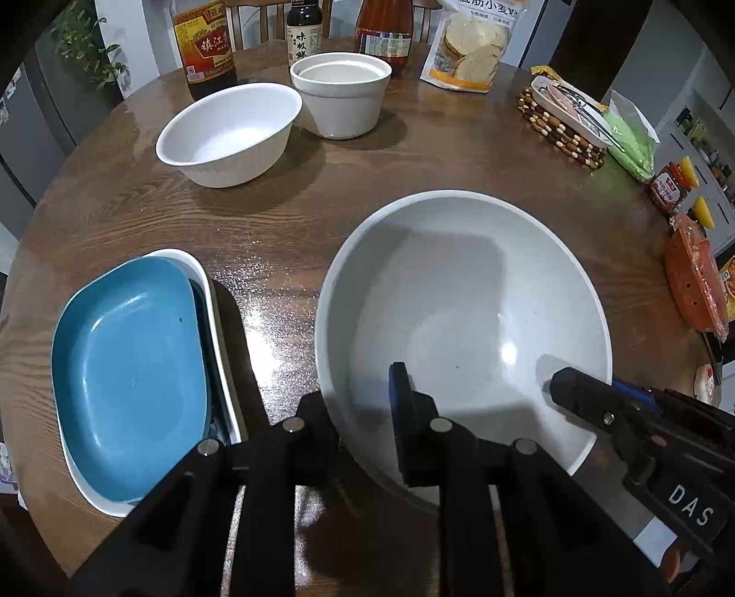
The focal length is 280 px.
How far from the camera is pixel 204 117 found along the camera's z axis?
0.574ft

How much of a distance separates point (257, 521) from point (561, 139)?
44.7cm

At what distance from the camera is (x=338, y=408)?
0.272 feet

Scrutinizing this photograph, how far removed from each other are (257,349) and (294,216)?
0.303 ft

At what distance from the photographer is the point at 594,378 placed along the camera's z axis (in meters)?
0.10

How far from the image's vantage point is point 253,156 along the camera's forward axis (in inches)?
6.03

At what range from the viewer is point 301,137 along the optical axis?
218 mm

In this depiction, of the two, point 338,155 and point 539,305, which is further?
point 338,155

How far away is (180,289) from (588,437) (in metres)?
0.22

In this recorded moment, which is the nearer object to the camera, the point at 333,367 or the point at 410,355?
the point at 333,367

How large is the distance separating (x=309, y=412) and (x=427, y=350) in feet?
0.26

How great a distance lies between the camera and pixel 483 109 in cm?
28.1

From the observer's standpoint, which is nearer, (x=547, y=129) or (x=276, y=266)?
(x=276, y=266)

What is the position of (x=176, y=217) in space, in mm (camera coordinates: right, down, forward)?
(-150, -64, 175)

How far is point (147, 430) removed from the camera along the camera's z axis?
11.0cm

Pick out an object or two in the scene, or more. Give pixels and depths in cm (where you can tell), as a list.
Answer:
- blue plate (128,367)
- small deep white bowl (339,95): 16.8 cm
- dish (566,119): 24.7 cm
- white patterned plate (221,331): 12.6 cm
- medium white bowl (230,133): 19.9 cm
- large white bowl (459,284): 15.1 cm

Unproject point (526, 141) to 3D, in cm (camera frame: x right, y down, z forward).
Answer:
(19.1, -19.4, 26.4)

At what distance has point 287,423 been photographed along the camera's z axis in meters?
0.08
